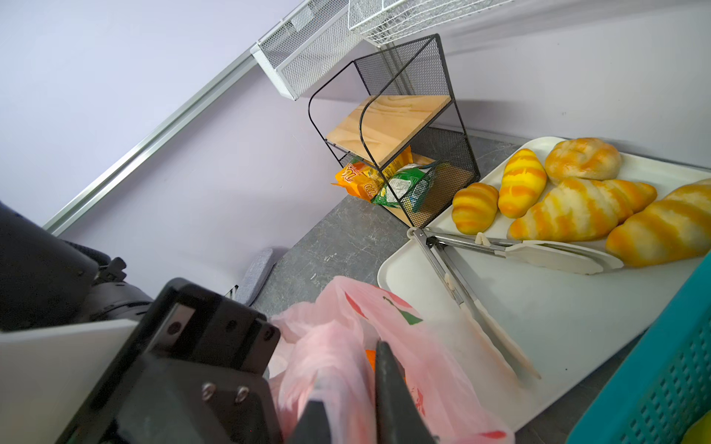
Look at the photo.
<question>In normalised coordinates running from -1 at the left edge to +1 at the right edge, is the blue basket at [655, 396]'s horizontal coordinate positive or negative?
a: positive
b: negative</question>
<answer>a</answer>
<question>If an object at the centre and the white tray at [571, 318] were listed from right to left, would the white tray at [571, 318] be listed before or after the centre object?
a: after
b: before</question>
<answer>b</answer>
